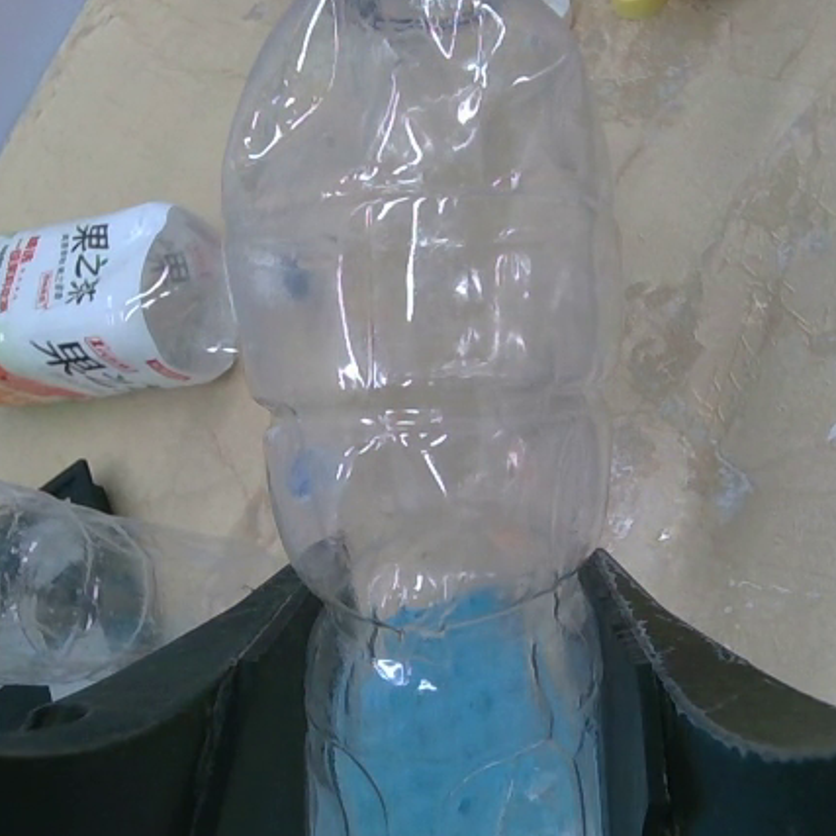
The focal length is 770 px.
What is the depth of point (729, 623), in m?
0.28
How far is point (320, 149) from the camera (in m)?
0.09
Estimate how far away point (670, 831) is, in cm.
7.1
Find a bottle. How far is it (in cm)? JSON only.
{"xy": [110, 304], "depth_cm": 34.5}
